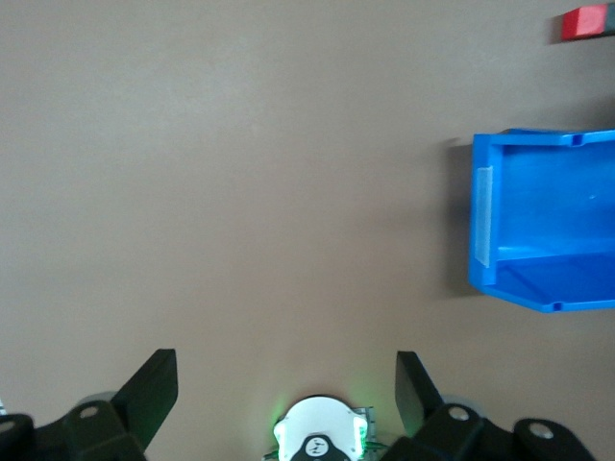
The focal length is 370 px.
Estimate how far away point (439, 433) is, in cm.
9.6
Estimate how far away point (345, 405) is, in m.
0.72
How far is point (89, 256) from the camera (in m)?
0.64
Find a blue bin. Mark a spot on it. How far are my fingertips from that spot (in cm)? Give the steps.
Where the fingertips would meet: at (287, 375), depth ≈ 16.4 cm
Blue bin: at (543, 184), depth ≈ 58.3 cm
Forward = object depth - fingertip depth = 58.3 - 16.4 = 41.9 cm
Right of the fingertips ≈ 37.8 cm
Down from the fingertips ≈ -14.1 cm
Total distance = sqrt(forward^2 + right^2 + down^2) = sqrt(41.9^2 + 37.8^2 + (-14.1)^2) = 58.2 cm
